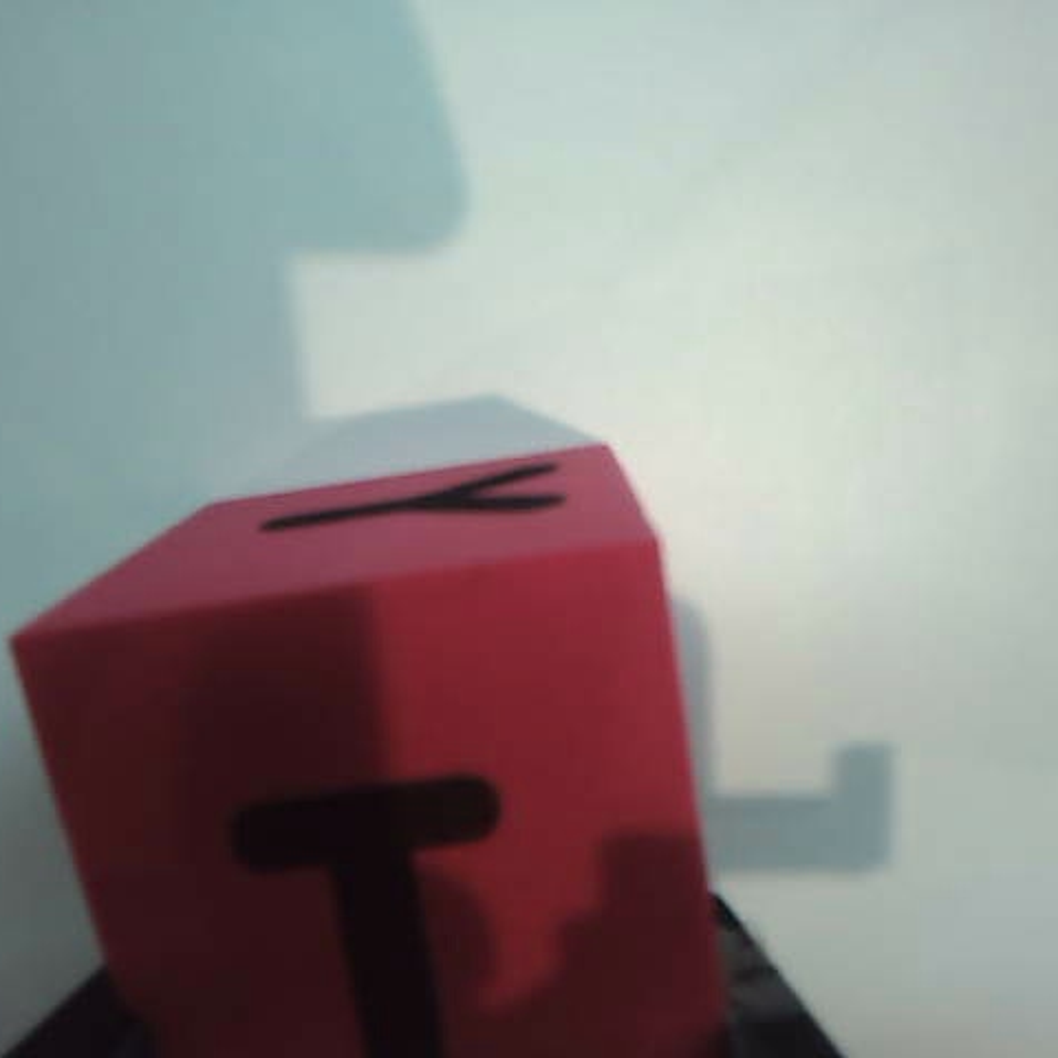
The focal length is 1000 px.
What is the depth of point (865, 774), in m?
0.13
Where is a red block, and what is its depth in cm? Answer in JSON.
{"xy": [362, 737], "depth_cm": 7.3}
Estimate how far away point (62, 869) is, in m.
0.13
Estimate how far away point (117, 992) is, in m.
0.08
